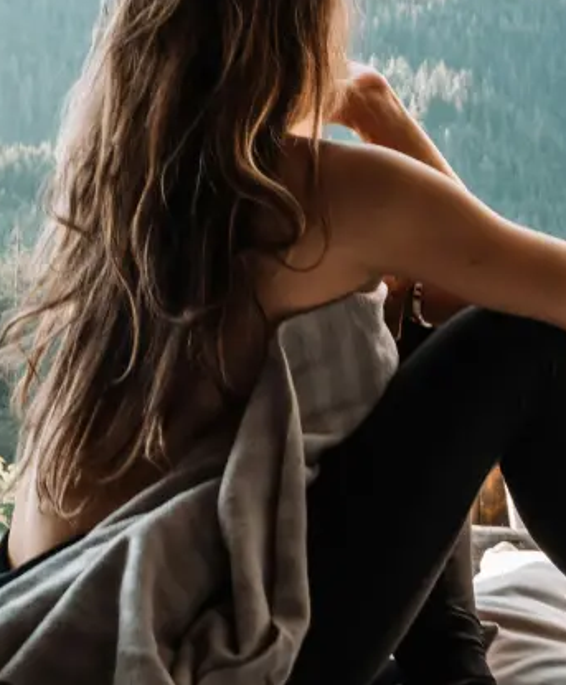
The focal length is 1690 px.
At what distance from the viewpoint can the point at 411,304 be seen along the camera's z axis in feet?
6.41

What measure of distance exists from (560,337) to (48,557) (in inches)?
21.5

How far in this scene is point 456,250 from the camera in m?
1.65

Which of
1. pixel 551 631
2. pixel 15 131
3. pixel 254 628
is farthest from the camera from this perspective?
pixel 15 131

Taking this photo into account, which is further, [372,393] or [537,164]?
[537,164]

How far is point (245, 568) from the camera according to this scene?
1.50m

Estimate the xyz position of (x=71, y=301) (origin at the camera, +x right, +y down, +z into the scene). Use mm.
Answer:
(-218, -43, 1752)

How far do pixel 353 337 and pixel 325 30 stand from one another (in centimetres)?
31

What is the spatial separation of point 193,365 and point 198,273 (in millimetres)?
93

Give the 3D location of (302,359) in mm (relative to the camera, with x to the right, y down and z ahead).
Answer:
(19, 16, 1661)

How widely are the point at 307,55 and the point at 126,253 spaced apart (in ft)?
0.88

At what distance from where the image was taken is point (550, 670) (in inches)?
72.8

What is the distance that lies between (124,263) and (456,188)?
338 mm

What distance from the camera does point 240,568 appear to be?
4.93 ft

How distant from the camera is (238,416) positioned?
1677 millimetres

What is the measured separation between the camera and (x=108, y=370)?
1696 millimetres

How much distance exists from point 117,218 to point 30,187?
10.3ft

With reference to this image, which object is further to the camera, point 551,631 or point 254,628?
point 551,631

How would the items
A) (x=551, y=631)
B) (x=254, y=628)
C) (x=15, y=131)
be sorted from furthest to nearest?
(x=15, y=131), (x=551, y=631), (x=254, y=628)

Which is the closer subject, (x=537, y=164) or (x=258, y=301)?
(x=258, y=301)

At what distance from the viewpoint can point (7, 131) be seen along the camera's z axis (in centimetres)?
473

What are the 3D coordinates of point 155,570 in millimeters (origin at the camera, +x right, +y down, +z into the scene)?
(-113, 202, 1505)

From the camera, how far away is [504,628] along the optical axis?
2006 millimetres
